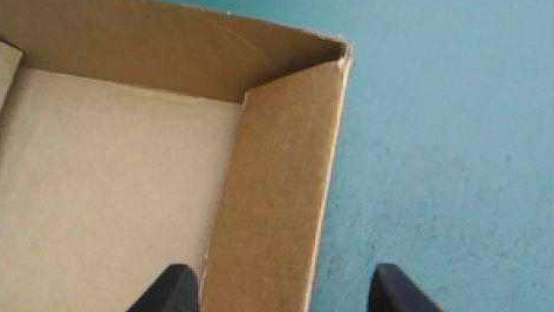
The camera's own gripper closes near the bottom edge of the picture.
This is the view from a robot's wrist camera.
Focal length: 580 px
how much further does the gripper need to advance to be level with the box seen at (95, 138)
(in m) The approach depth from the fingertips to the box is about 0.272 metres.
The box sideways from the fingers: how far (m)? I need to move sideways to line up with the box, and the move is 0.124 metres left.
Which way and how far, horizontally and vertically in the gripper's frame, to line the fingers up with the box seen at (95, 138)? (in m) The alignment correction needed for the box seen at (95, 138) in the gripper frame is 0.124 metres left and 0.058 metres down.
